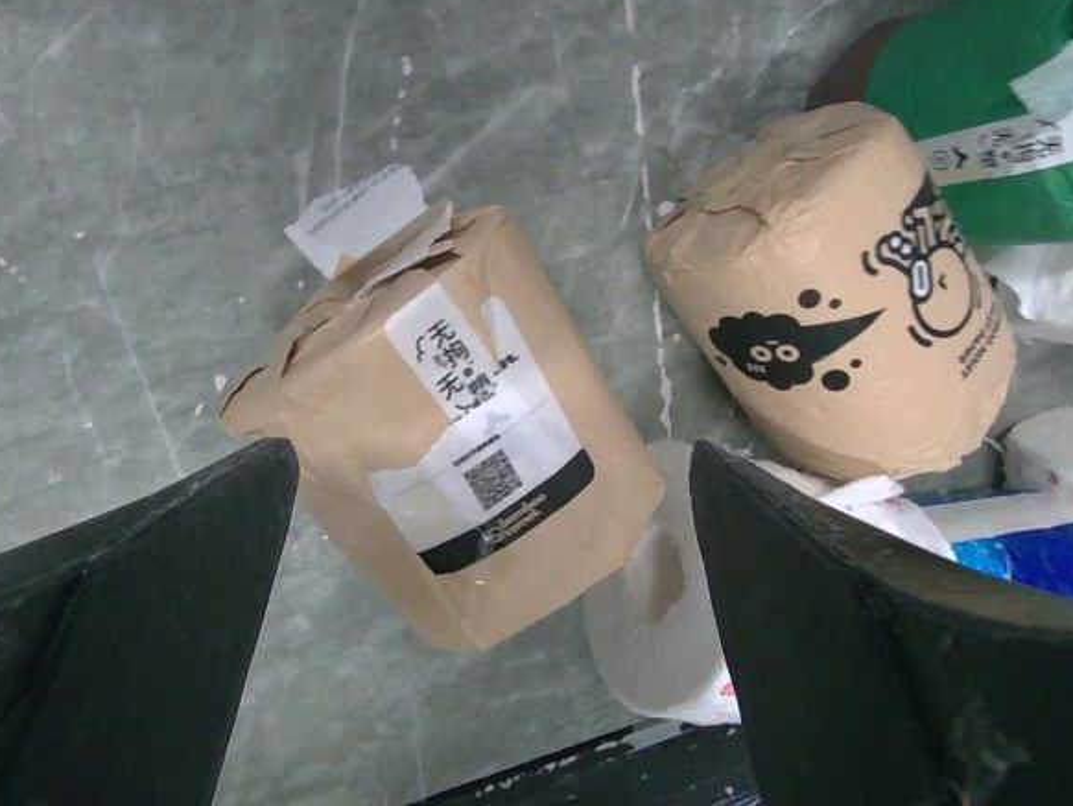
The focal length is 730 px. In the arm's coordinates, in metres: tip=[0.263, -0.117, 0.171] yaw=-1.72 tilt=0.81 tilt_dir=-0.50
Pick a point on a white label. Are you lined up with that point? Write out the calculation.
White label: at (524, 432)
Going straight down, the gripper lands at: (452, 409)
Offset right in the picture: about 0.023 m
Offset up in the picture: about -0.009 m
Picture right, in the arm's axes = (cos(yaw), sin(yaw)) = (cos(-1.72), sin(-1.72)) = (-0.149, -0.989)
Picture up, in the arm's axes = (-sin(yaw), cos(yaw)) = (0.989, -0.149)
Move = offset right * picture right + offset up * picture up = 0.023 * (-0.149, -0.989) + (-0.009) * (0.989, -0.149) = (-0.012, -0.021) m
New position = tip + move = (0.263, -0.117) + (-0.012, -0.021) = (0.251, -0.138) m
Length of the move = sqrt((-0.012)^2 + (-0.021)^2) = 0.024 m
Lined up (within 0.02 m)? 0.024 >= 0.02, so no
